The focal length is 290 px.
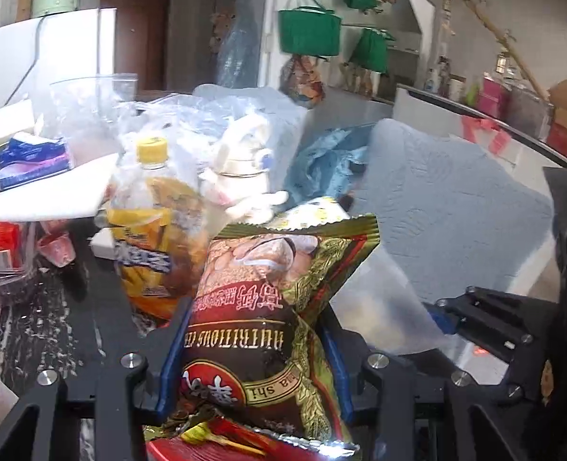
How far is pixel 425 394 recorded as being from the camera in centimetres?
6.8

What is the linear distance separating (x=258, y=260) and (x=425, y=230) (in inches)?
21.16

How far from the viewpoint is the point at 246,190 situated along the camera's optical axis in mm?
391

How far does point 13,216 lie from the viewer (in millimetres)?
225

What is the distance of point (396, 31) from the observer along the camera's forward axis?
1.759m

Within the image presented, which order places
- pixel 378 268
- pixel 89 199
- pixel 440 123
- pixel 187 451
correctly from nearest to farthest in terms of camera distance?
1. pixel 378 268
2. pixel 187 451
3. pixel 89 199
4. pixel 440 123

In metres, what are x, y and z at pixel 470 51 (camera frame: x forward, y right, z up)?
(1.309, 1.220, 1.105)

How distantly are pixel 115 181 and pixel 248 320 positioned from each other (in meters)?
0.437

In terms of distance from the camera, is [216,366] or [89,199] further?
[89,199]

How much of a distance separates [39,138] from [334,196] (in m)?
1.462

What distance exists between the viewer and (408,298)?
0.497 ft

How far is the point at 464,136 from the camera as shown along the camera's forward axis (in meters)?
1.232

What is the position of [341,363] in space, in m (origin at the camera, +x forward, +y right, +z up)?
(0.080, 0.018, -0.039)

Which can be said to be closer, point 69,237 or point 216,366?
point 216,366

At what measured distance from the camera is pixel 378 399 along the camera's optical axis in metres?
0.067

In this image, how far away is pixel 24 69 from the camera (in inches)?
18.51

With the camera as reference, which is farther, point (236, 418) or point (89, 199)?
point (89, 199)

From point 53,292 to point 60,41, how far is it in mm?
729

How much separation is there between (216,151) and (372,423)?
1.171ft

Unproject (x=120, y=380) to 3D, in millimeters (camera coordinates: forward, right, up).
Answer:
(63, -43, -41)

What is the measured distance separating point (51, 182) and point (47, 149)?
7.4 cm

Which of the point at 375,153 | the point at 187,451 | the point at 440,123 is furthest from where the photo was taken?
the point at 440,123

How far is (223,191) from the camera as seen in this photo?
15.09 inches
